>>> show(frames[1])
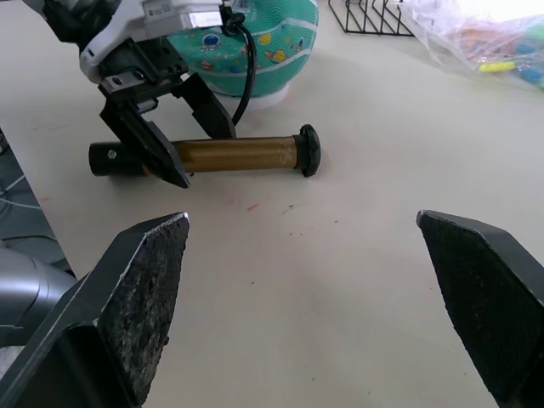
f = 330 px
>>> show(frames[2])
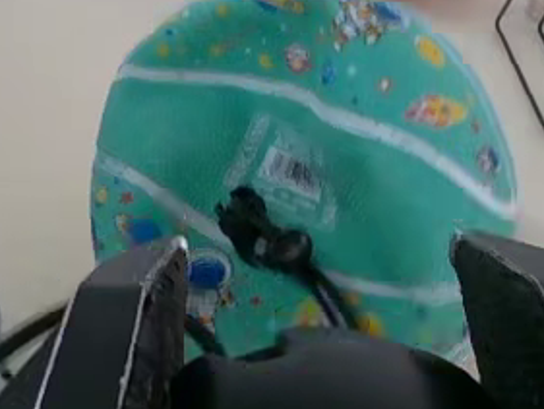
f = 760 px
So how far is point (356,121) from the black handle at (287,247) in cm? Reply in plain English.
The Euclidean distance from point (356,121) to the black handle at (287,247) measures 5.0cm.
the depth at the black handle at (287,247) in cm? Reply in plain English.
The black handle at (287,247) is at a depth of 26.2cm.
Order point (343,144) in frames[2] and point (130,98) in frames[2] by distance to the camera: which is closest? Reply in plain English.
Of point (343,144) in frames[2] and point (130,98) in frames[2], the shallower in depth is point (343,144) in frames[2].
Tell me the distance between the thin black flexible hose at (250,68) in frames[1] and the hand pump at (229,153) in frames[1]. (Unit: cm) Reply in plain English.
The Euclidean distance from the thin black flexible hose at (250,68) in frames[1] to the hand pump at (229,153) in frames[1] measures 8.6cm.
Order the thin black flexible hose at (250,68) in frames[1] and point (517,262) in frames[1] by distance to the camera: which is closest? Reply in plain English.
In the depth comparison of the thin black flexible hose at (250,68) in frames[1] and point (517,262) in frames[1], the closer one is point (517,262) in frames[1].
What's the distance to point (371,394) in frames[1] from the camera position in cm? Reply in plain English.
The z-distance from the camera to point (371,394) in frames[1] is 18.3cm.
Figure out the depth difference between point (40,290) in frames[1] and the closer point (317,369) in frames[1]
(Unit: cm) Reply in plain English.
The extra depth of point (40,290) in frames[1] over point (317,369) in frames[1] is 21.3cm.
